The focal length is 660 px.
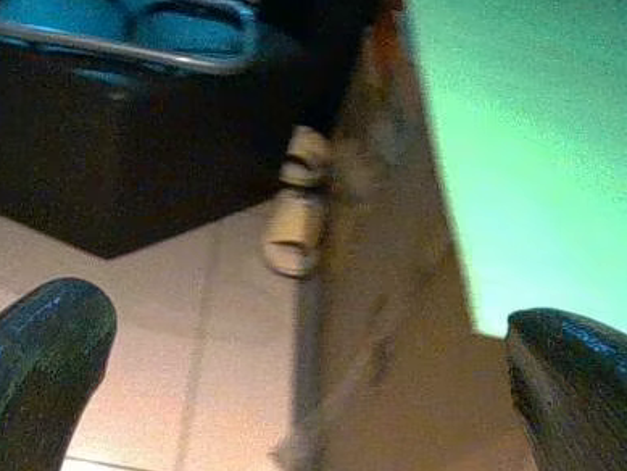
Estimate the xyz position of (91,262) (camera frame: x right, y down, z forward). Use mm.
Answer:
(-338, 43, 958)

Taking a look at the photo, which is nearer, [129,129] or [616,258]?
[616,258]

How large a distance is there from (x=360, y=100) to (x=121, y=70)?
0.342 meters

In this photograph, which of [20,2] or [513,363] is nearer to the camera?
[513,363]

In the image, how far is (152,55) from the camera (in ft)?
2.731

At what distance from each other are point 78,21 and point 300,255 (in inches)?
18.85

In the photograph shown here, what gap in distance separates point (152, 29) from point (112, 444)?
0.556m

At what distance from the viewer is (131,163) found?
86.1 cm

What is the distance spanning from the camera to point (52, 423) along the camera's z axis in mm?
77

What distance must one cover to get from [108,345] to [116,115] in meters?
0.758

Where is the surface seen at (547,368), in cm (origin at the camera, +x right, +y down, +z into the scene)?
(3.2, 1.9, 9.2)

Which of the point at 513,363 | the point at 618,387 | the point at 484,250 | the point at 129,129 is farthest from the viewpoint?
the point at 129,129

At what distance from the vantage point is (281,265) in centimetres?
103.7

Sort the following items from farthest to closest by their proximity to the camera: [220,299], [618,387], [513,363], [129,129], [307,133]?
1. [307,133]
2. [220,299]
3. [129,129]
4. [513,363]
5. [618,387]

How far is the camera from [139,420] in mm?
804

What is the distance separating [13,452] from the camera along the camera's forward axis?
2.57 inches

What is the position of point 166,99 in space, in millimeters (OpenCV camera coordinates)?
(-190, -174, 836)

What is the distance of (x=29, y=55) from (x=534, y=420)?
83.6cm

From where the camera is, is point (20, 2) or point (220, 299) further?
point (220, 299)

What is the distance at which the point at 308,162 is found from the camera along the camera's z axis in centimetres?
115.0

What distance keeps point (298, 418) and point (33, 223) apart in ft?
1.607

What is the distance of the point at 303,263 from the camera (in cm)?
104.9

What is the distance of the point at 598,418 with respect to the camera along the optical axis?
0.259ft
